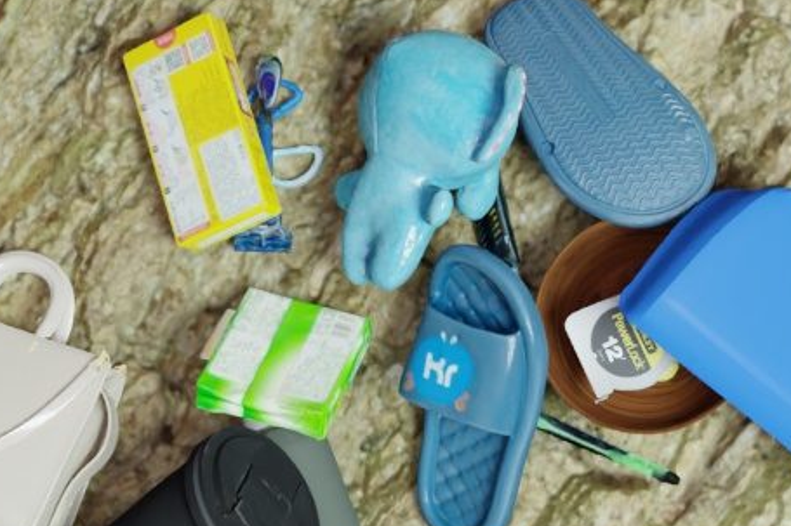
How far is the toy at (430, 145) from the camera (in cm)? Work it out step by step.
Edges: (453, 32), (386, 291)
Actual size parallel to the image plane ≈ 17.9 cm
Size in pixels = √((453 − 386)² + (291 − 32)²) = 268 px
Focal length ≈ 1600 px
Depth = focal length × actual size ÷ size in pixels = 1600 × 17.9 ÷ 268 = 106.9 cm
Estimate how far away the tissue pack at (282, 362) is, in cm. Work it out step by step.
Edges: (208, 342), (352, 381)
Actual size parallel to the image plane ≈ 10.2 cm
Size in pixels = √((352 − 208)² + (381 − 342)²) = 149 px
Depth = focal length × actual size ÷ size in pixels = 1600 × 10.2 ÷ 149 = 109.5 cm
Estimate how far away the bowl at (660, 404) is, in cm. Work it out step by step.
Edges: (593, 223), (662, 433)
Actual size parallel to the image plane ≈ 15.0 cm
Size in pixels = √((662 − 593)² + (433 − 223)²) = 221 px
Depth = focal length × actual size ÷ size in pixels = 1600 × 15.0 ÷ 221 = 108.6 cm
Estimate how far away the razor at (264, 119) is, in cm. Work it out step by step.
Edges: (263, 57), (263, 253)
Actual size parallel to the image plane ≈ 13.8 cm
Size in pixels = 253 − 57 = 196 px
Depth = focal length × actual size ÷ size in pixels = 1600 × 13.8 ÷ 196 = 112.7 cm
